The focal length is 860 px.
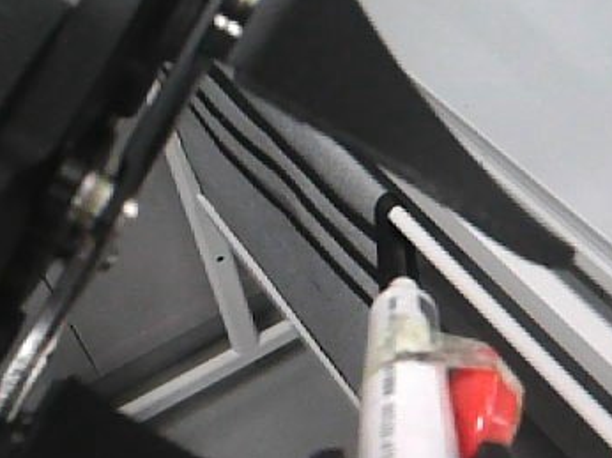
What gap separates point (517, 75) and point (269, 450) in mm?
960

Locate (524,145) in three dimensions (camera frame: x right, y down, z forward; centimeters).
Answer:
(8.4, -3.2, 32.7)

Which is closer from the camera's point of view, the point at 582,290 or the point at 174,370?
the point at 582,290

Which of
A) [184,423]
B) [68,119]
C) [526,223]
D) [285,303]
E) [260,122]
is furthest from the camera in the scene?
[184,423]

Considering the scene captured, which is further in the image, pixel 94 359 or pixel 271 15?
pixel 94 359

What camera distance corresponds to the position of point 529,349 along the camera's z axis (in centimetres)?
40.9

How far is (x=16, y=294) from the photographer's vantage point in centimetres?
14.8

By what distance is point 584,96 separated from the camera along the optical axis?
11.06 inches

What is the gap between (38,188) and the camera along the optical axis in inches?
5.29

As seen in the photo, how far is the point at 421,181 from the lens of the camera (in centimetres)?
14.6

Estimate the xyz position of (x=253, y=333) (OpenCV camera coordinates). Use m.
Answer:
(-0.071, 0.143, 1.198)

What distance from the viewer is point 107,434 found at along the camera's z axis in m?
0.159

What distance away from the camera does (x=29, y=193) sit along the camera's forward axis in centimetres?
13.2

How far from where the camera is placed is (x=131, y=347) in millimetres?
1155

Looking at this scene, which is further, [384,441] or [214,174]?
[214,174]

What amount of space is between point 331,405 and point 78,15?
1.131 metres

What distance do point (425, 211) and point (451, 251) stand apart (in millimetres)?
39

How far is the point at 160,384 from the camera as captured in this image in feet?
3.987

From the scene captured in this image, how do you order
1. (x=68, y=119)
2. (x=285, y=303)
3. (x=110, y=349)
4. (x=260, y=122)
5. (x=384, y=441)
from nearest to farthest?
(x=384, y=441) → (x=68, y=119) → (x=260, y=122) → (x=285, y=303) → (x=110, y=349)

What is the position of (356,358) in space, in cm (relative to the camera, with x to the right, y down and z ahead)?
(3.9, 10.0, 67.0)

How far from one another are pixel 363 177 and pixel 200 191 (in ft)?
1.535

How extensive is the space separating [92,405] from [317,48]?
0.079m
